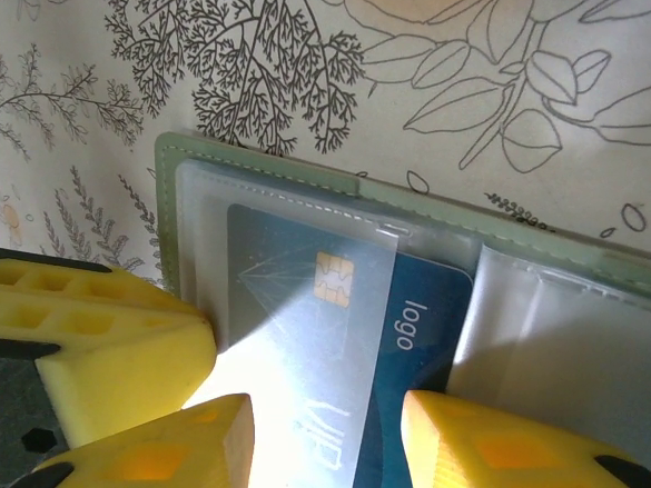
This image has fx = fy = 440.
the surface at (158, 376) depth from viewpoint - 10.0cm
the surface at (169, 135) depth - 11.8cm
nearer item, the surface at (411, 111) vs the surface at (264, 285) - the surface at (411, 111)
